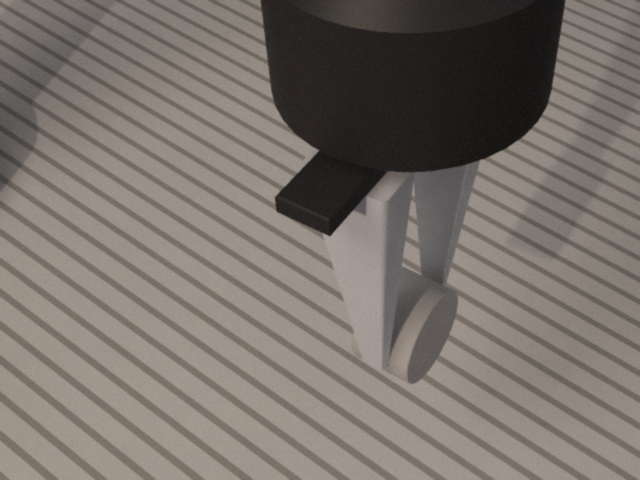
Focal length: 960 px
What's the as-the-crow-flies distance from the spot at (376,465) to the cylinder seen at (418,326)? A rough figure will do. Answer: around 12 centimetres
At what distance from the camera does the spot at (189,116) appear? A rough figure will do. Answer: around 53 centimetres
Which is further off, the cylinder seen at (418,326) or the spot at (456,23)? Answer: the cylinder seen at (418,326)
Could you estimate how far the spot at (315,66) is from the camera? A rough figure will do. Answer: around 21 centimetres
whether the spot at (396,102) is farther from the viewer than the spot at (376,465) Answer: nope
